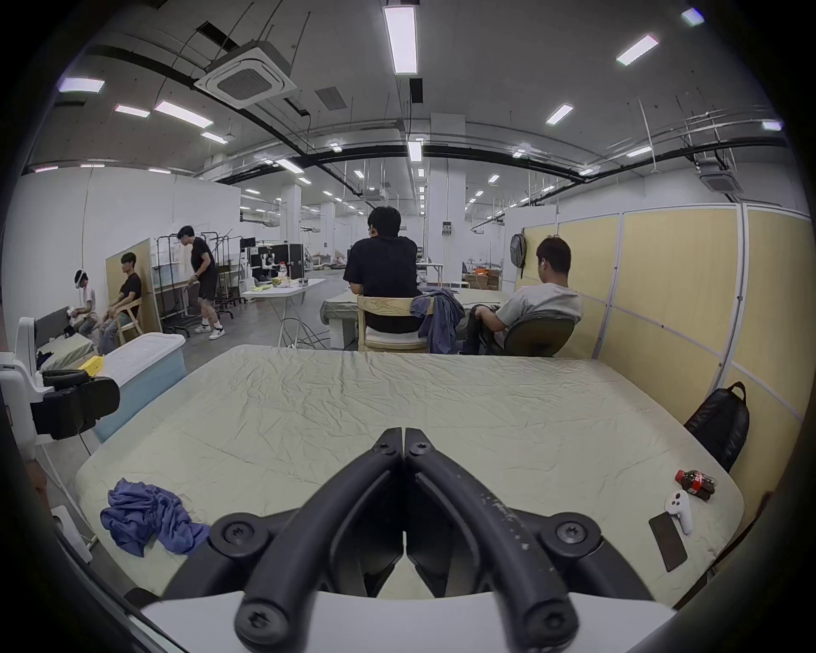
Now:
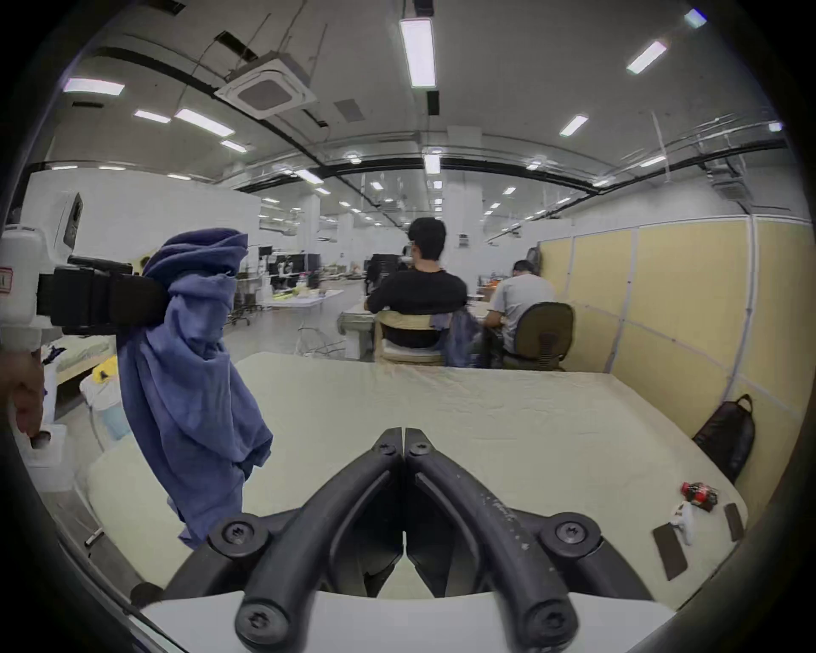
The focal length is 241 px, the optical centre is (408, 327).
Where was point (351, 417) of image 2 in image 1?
[335, 409]
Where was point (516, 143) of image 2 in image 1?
[501, 131]
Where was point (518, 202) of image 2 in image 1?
[502, 190]
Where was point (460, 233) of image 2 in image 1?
[444, 220]
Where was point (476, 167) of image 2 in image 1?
[460, 154]
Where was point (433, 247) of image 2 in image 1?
moved
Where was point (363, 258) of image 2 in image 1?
[346, 247]
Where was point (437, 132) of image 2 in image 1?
[421, 120]
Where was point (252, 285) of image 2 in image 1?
[235, 277]
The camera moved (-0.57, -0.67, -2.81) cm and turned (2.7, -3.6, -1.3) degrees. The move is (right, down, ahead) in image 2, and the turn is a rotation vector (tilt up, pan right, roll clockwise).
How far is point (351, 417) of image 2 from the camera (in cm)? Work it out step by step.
In image 1: (335, 409)
Lens distortion: small
With the camera's turn undone = (335, 409) rotated by (-2.7, 3.6, 1.3) degrees = (348, 419)
Parallax in x = 348 − 351 = -3 px, too small to triangulate
Depth by eye ≈ 72.5 cm
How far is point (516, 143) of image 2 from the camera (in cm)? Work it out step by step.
In image 1: (501, 131)
Lens distortion: too large to triangulate
Depth by eye ≈ 528.3 cm
